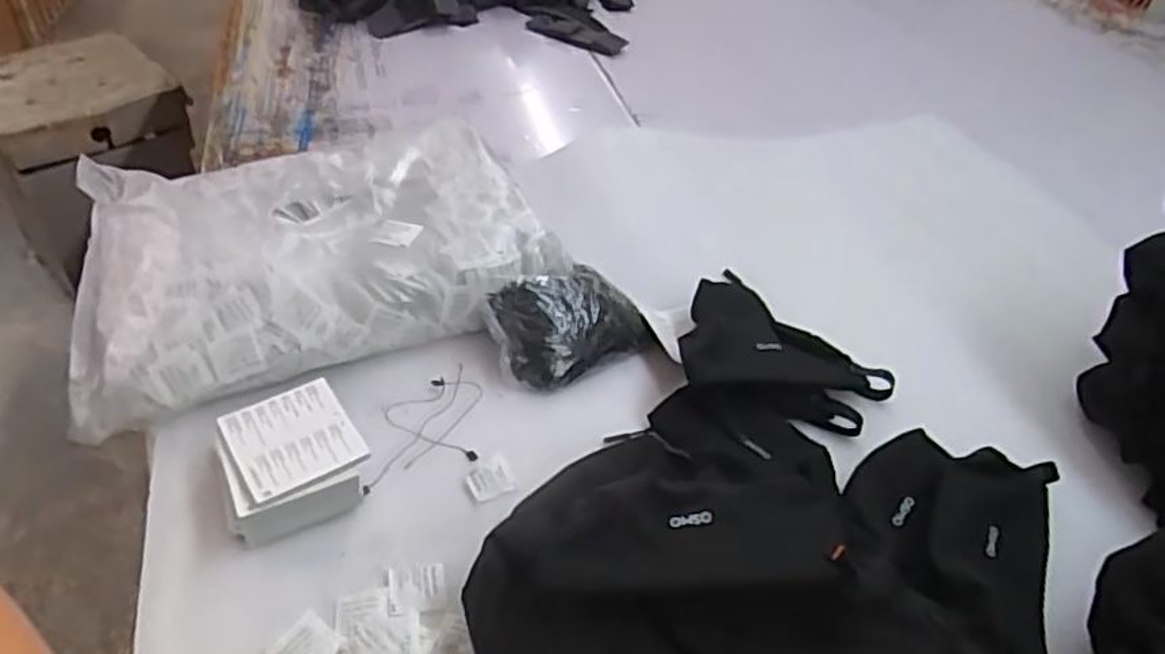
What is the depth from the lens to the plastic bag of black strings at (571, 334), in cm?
78.8
